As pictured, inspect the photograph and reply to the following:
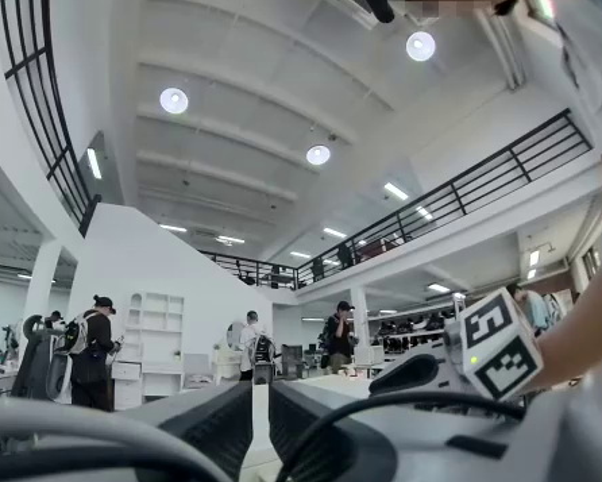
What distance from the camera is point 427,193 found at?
396.3 cm

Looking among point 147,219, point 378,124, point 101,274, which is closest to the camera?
point 101,274

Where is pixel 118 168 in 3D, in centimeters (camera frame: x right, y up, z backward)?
(-435.0, 205.8, -376.5)

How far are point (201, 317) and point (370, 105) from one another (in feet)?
20.22

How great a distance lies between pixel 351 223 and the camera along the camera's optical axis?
26.620 feet

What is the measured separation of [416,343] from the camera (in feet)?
12.61

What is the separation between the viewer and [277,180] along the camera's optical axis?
6.76m

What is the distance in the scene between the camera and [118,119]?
304.5 centimetres

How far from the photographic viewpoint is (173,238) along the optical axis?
11.588ft

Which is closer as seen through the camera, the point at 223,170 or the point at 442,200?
the point at 442,200

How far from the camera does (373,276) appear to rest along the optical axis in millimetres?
4493

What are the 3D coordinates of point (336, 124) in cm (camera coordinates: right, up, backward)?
(99.4, 302.2, -517.6)

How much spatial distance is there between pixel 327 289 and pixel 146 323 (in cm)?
439.1

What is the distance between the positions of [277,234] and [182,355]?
6204 mm

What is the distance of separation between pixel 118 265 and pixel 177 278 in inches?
44.77

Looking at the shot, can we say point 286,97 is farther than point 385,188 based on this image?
No

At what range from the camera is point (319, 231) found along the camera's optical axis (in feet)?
27.72

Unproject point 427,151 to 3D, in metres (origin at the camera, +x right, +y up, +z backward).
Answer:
(2.815, 2.020, -4.264)

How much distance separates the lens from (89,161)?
3.74 meters

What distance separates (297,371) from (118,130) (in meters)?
8.93

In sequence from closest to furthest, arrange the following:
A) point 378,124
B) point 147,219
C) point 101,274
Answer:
point 101,274
point 147,219
point 378,124

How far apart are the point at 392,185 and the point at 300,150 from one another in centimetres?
297.5

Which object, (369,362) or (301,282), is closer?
(369,362)
